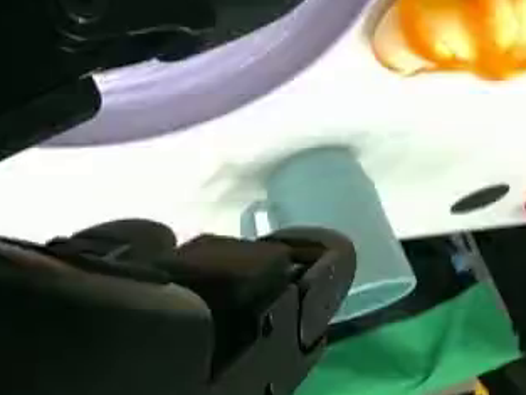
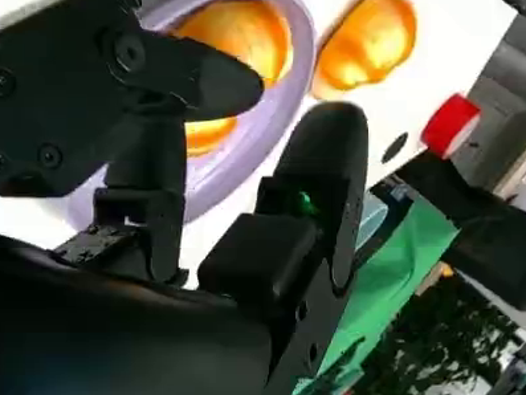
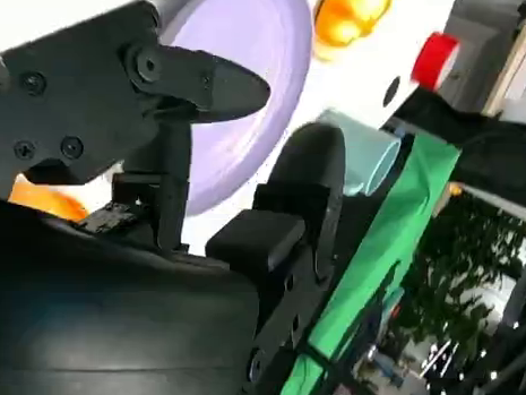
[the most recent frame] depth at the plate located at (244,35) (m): 0.326
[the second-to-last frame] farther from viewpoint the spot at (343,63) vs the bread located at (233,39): spot at (343,63)
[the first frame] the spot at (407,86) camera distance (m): 0.377
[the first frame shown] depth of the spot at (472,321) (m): 1.053
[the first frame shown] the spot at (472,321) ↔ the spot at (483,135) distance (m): 0.643
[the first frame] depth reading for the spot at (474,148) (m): 0.497
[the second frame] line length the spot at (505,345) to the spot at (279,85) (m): 4.251
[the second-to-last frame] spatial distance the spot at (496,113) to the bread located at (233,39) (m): 2.145
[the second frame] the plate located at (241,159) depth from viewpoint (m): 0.410
